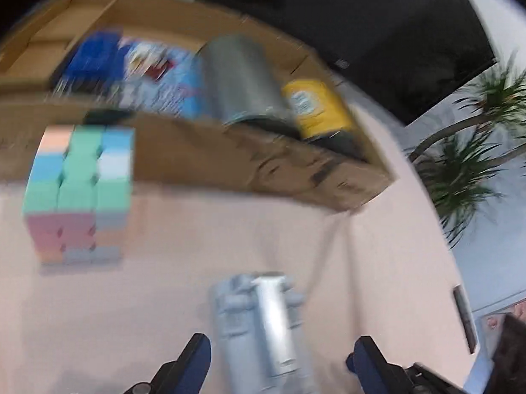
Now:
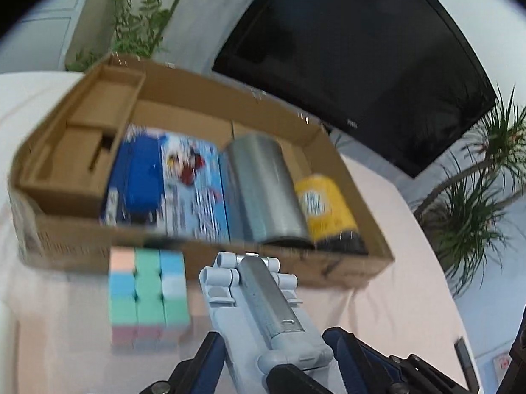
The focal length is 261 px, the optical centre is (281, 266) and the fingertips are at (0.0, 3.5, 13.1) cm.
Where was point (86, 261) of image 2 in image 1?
[24, 161]
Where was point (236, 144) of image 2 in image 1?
[213, 42]
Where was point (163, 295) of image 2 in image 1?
[97, 176]
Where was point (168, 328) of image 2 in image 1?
[99, 218]
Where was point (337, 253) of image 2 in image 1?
[331, 152]
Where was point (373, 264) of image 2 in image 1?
[373, 177]
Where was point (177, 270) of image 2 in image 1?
[123, 148]
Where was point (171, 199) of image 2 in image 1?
[131, 91]
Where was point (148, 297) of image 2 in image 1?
[78, 178]
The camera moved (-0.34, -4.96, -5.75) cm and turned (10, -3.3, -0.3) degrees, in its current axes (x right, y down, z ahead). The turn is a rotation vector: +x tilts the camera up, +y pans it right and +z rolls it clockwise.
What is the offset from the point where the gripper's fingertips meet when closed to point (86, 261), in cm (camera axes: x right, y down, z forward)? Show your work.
In image 1: (24, 161)
Lens distortion: too large to triangulate
Estimated depth ≈ 17.7 cm
Right of the camera ≈ -16.7 cm
Down from the camera ≈ -0.4 cm
From the fingertips = (right, down, depth) − fingertips = (-16.7, -0.4, 17.7) − (0.0, 3.5, 13.1) = (-16.7, -3.9, 4.6) cm
Between the fingers? no
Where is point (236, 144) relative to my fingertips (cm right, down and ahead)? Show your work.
In image 1: (213, 42)
Lens distortion: too large to triangulate
Estimated depth ≈ 30.0 cm
Right of the camera ≈ -5.6 cm
Down from the camera ≈ -15.5 cm
From the fingertips = (right, down, depth) − fingertips = (-5.6, -15.5, 30.0) − (0.0, 3.5, 13.1) = (-5.6, -19.0, 16.9) cm
Between the fingers? no
